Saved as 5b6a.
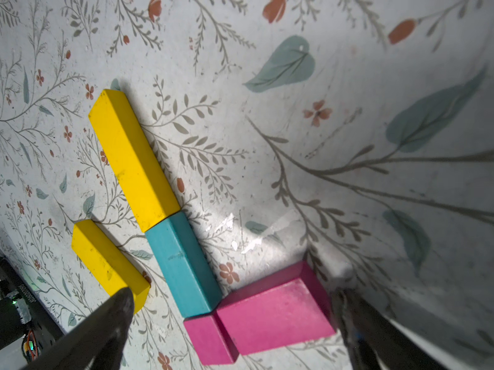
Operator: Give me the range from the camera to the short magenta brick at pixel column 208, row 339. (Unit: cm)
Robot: 13.1 centimeters
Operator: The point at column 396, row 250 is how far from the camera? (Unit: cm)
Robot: 9.2 centimeters
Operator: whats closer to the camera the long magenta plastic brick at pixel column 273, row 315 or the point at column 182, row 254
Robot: The long magenta plastic brick at pixel column 273, row 315
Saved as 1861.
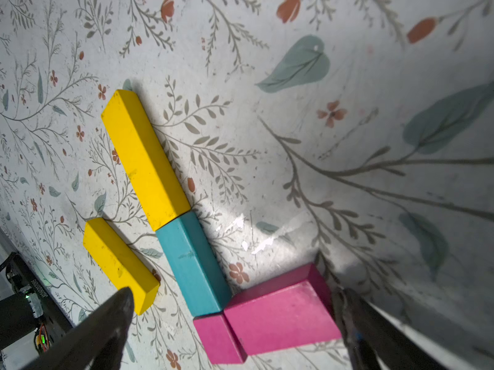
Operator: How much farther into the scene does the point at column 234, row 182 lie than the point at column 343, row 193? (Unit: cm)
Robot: 2.6 centimeters
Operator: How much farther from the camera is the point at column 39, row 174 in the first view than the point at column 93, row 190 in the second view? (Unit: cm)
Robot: 3.0 centimeters
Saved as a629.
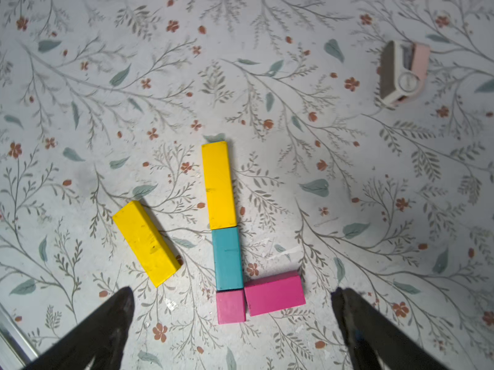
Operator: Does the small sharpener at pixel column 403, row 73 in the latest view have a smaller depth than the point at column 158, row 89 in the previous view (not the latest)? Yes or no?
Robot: No
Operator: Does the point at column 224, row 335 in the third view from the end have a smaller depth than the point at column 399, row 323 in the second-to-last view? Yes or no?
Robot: No
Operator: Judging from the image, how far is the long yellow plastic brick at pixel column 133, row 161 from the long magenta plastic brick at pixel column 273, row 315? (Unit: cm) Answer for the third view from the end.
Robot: 11.9 centimeters
